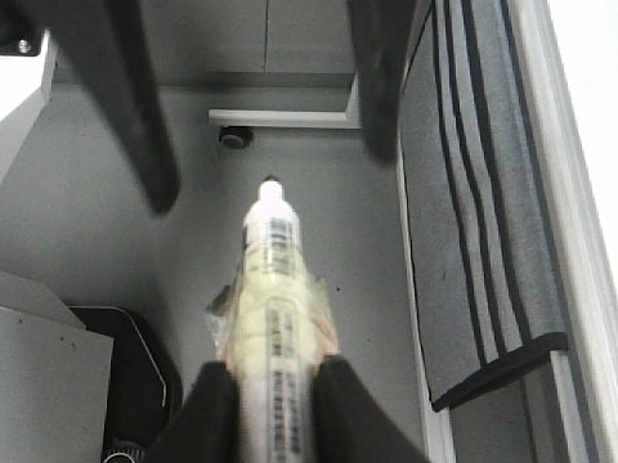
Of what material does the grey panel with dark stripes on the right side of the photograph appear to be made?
Apparently woven fabric
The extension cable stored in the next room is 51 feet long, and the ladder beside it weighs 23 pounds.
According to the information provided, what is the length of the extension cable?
The extension cable is 51 feet long.
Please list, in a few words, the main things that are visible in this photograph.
Dark gripper fingers, white pen-like object, grey surface, grey striped panel
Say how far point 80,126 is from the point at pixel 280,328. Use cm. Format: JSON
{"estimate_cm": 124.7}
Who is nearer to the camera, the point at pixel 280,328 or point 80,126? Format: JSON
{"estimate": "point at pixel 280,328"}
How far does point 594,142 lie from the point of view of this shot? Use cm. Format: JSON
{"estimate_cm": 33.8}
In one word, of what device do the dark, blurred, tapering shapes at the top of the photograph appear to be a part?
Gripper
